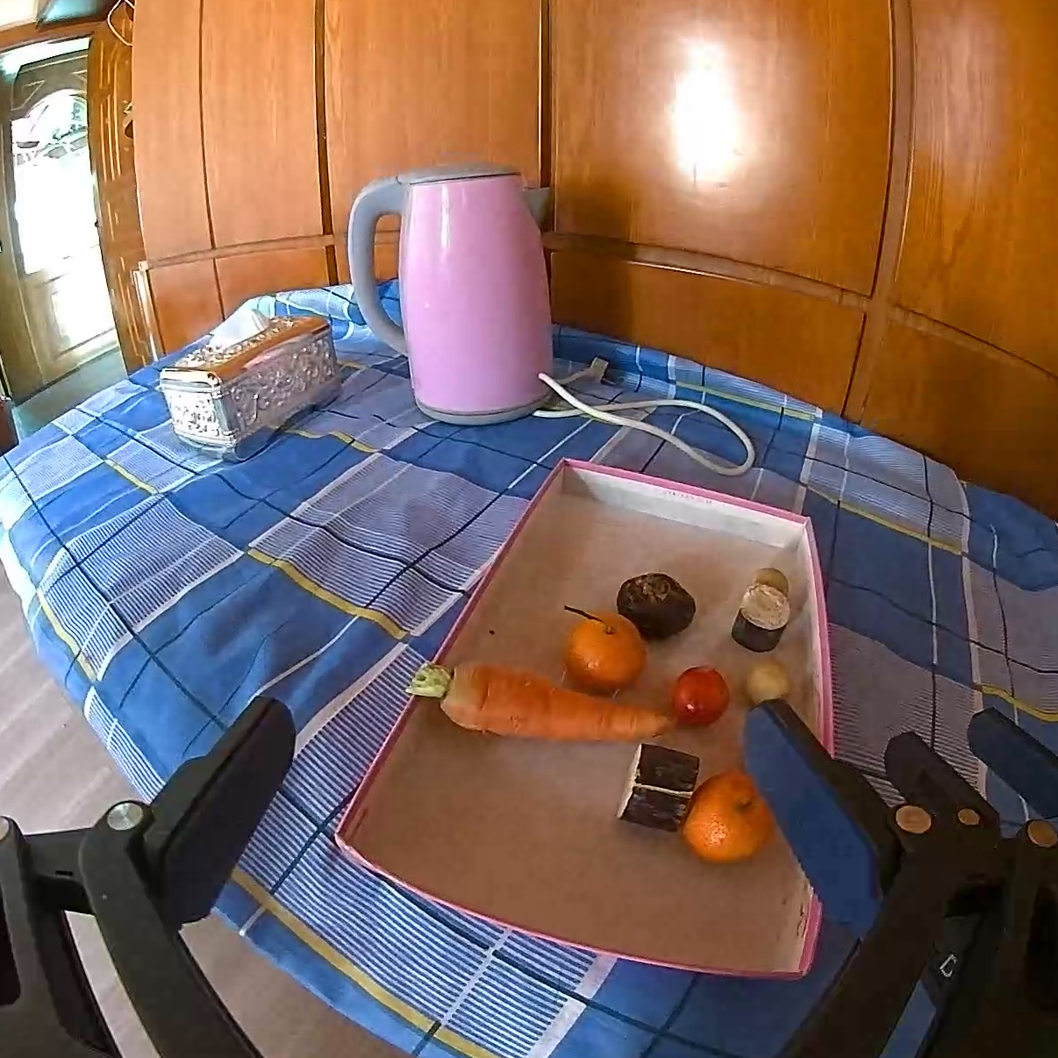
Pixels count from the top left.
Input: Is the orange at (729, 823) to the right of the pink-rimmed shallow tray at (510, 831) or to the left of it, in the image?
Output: Right
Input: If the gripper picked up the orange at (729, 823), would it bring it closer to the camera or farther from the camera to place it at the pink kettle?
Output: Farther
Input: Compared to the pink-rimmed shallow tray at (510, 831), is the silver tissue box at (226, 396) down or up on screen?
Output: Up
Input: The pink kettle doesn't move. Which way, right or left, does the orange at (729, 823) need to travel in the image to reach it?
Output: Left
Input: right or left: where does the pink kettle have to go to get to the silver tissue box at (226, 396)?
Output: Left
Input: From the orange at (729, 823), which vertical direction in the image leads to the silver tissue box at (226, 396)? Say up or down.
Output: Up
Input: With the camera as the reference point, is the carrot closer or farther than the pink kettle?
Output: Closer
